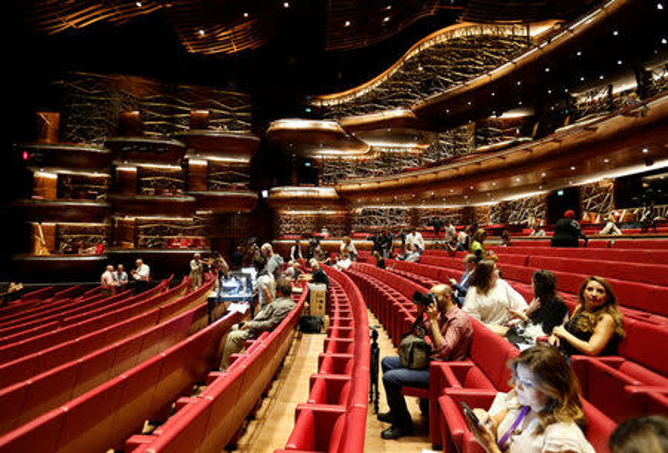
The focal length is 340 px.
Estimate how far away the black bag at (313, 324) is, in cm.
450.8
